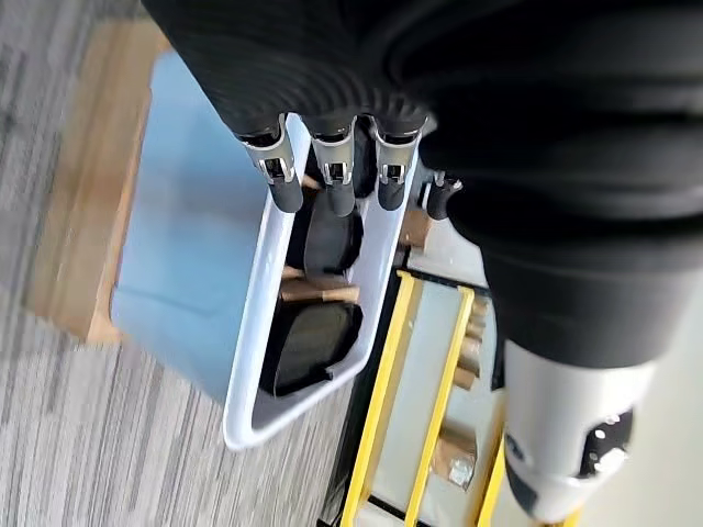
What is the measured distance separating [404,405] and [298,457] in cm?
66.8

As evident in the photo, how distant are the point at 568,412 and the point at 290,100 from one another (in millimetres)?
96

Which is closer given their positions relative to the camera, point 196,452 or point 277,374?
point 277,374

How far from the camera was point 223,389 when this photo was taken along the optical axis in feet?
0.921

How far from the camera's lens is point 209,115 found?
0.264m

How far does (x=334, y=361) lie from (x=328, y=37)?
0.401 meters

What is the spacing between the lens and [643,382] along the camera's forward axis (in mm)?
62

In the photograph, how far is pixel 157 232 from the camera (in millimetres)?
315

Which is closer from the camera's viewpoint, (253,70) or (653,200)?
(653,200)

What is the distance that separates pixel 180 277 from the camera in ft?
0.993

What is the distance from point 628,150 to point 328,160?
0.127m

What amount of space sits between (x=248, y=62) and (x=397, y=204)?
4.99 inches

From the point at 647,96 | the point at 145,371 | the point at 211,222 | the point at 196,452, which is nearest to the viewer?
the point at 647,96

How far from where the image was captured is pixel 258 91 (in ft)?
0.287

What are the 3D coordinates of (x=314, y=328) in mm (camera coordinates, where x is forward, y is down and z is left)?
(371, 49, 48)

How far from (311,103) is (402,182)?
0.296 ft

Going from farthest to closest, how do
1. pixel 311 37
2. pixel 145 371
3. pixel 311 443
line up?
pixel 311 443, pixel 145 371, pixel 311 37

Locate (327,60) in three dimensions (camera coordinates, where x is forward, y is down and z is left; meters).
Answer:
(0.070, -0.045, 0.006)

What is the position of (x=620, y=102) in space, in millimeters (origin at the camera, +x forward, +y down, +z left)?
(43, -23, -33)

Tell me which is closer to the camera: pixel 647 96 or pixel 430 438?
pixel 647 96

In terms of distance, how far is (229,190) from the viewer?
260 millimetres

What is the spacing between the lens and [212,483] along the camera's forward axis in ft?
2.669

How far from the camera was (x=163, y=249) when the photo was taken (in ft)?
1.026
